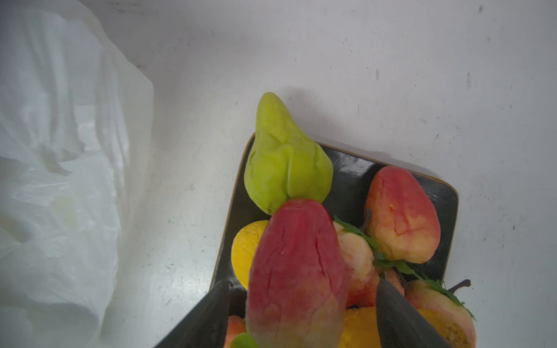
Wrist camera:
(1) How far ahead of the fingertips, in the direction they point, is the fruits at pixel (401, 217)? In centimeters, please.
Solution: 5.6
(2) Where in the image can you see the dark plate?
Solution: (350, 178)
(3) Give a pixel on a red fruit, and its distance along the optical axis in centimeters.
Solution: (297, 271), 8.7 centimeters
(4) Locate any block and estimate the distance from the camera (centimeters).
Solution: Not in the image
